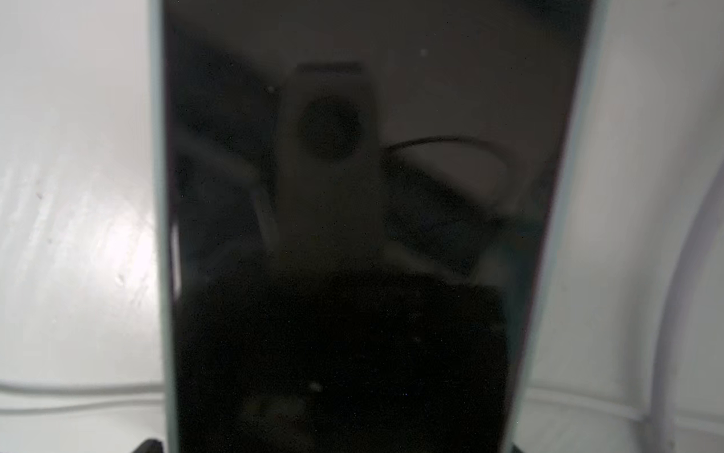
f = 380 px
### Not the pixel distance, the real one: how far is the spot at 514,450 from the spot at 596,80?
3.0 inches

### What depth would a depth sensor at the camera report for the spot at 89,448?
3.8 inches

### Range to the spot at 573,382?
3.7 inches

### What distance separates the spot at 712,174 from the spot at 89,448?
6.3 inches

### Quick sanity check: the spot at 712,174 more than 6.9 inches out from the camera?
nope

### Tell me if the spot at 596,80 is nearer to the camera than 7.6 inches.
yep

